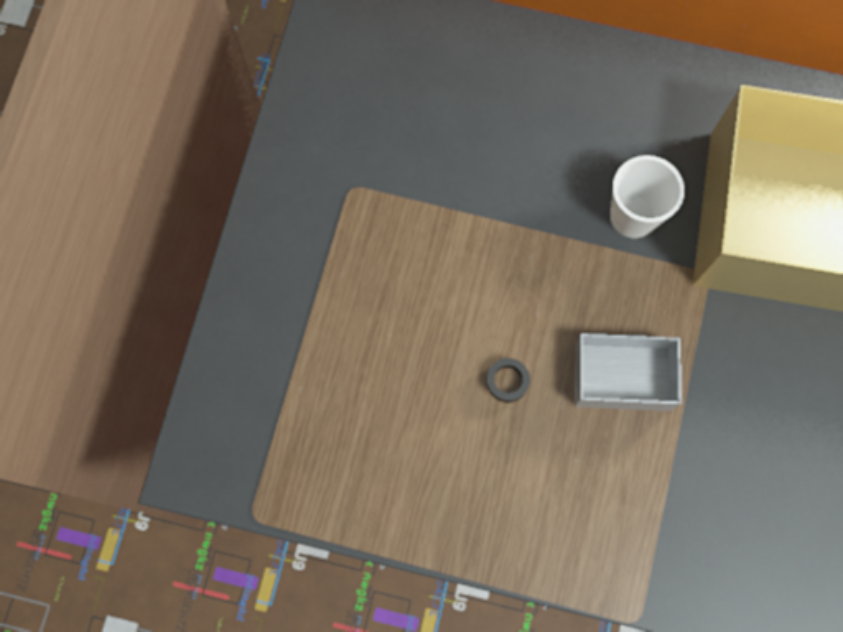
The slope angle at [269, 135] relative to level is 0°.
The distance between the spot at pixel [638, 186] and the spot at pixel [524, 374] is 261 millimeters.
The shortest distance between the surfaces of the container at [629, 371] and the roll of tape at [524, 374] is 52 millimeters.
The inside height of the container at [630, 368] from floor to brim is 46 millimeters.
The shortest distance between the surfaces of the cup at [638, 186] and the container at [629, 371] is 125 millimeters.
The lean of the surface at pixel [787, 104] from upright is 0°.
